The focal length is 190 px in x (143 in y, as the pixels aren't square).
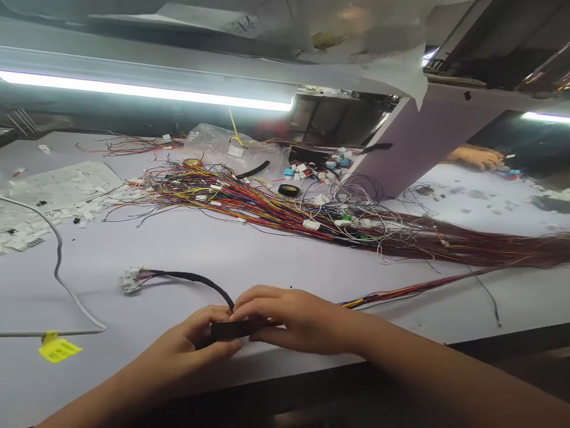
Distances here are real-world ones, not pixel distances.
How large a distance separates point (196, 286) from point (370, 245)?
15.08 inches

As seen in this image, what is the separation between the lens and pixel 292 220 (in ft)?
1.52

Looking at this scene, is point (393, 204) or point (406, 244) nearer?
point (406, 244)

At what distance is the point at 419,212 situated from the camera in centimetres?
63.5

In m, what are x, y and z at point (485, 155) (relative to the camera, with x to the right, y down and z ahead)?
(0.888, -0.352, 0.962)

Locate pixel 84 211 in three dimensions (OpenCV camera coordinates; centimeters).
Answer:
(-43.8, -0.6, 35.5)

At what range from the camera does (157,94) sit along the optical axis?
0.655 ft

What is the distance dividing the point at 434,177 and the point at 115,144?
1.25 meters

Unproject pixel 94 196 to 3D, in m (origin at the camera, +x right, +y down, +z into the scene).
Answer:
(-0.453, -0.056, 0.389)

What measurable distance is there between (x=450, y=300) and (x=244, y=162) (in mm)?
665

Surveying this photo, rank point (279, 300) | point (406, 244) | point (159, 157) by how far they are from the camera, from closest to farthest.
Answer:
point (279, 300)
point (406, 244)
point (159, 157)

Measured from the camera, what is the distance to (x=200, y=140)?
1.925ft

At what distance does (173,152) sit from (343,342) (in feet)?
2.49

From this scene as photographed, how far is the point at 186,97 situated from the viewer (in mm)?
208

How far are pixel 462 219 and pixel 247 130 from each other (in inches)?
67.48

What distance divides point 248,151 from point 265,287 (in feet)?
1.93

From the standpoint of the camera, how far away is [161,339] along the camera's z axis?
190 millimetres

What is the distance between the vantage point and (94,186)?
1.350 ft

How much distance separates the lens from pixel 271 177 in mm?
616

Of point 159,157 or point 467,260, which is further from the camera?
point 159,157

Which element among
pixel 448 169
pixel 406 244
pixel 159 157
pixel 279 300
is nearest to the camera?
pixel 279 300

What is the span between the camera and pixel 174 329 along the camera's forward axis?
7.78 inches
